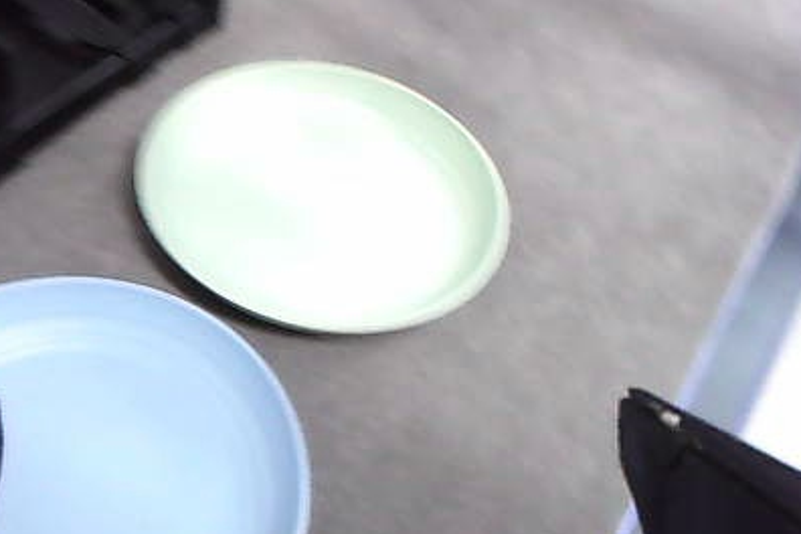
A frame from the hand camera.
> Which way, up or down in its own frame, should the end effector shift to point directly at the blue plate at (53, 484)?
down
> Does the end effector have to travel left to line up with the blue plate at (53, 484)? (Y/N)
Y
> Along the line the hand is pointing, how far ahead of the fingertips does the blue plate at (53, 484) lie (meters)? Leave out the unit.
0.209
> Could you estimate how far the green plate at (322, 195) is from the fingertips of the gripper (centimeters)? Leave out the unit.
38.9
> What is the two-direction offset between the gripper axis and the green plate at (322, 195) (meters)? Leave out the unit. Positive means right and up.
[0.005, -0.086]
